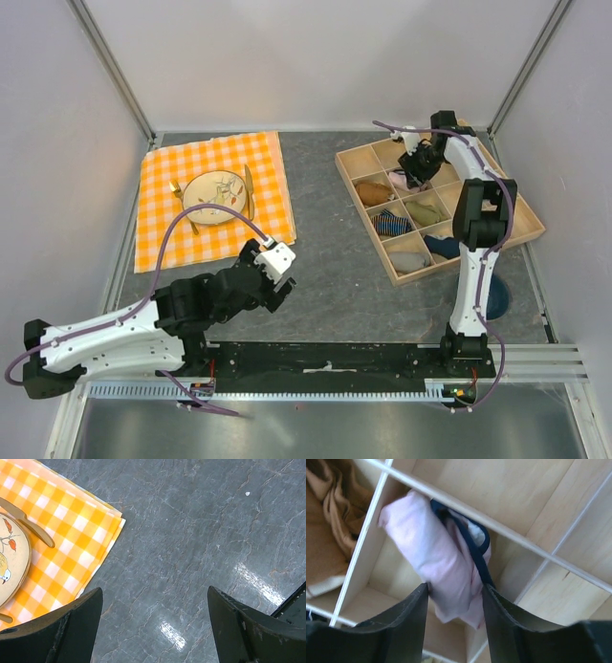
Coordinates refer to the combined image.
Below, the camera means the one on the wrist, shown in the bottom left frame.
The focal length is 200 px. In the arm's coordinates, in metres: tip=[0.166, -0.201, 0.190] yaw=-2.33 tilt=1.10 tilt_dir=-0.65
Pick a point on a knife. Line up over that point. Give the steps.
Knife: at (20, 519)
Spot straight below the gripper: (181, 601)
Gap right in the image: about -0.317 m
Gap up in the image: about 0.165 m
Image right, in the arm's axes = (cos(yaw), sin(yaw)) = (cos(-2.33), sin(-2.33)) = (-0.688, -0.725)
Image up, in the arm's axes = (-sin(yaw), cos(yaw)) = (0.725, -0.688)
Move = gap right * image right + gap up * image up = -0.317 * (-0.688, -0.725) + 0.165 * (0.725, -0.688) = (0.338, 0.116) m
Goal = tip + move = (0.166, -0.201) + (0.338, 0.116) = (0.504, -0.085) m
Length of the move = sqrt(0.338^2 + 0.116^2) = 0.357 m
Lined up to begin with (within 0.02 m)? 0.357 >= 0.02, so no
